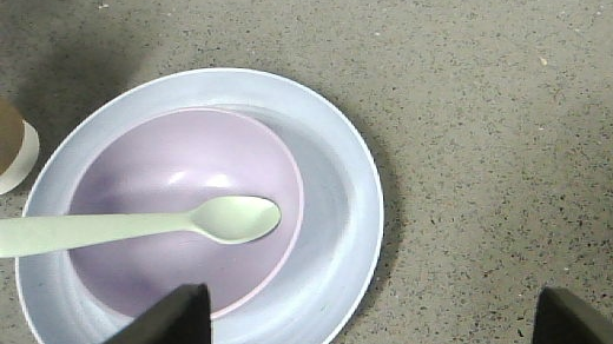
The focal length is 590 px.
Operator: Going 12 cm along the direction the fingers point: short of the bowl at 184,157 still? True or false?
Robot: True.
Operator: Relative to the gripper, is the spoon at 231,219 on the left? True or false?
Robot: True.
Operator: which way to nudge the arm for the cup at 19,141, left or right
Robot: The answer is left.
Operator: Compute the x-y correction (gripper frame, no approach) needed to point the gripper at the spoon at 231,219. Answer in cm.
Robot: Move the gripper 8.8 cm left and 8.2 cm down.
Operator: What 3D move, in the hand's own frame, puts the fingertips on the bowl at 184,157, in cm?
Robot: In the end effector's own frame, reaching the bowl at 184,157 takes a move of 12.2 cm left, 5.1 cm down and 26.0 cm forward.
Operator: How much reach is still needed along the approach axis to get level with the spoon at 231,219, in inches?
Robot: Close to 9.1 in.
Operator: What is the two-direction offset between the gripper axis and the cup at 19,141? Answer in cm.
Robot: The in-plane displacement from the gripper axis to the cup at 19,141 amounts to 23.1 cm left and 4.4 cm down.
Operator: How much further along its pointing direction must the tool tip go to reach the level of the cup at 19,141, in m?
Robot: Around 0.272 m to go.
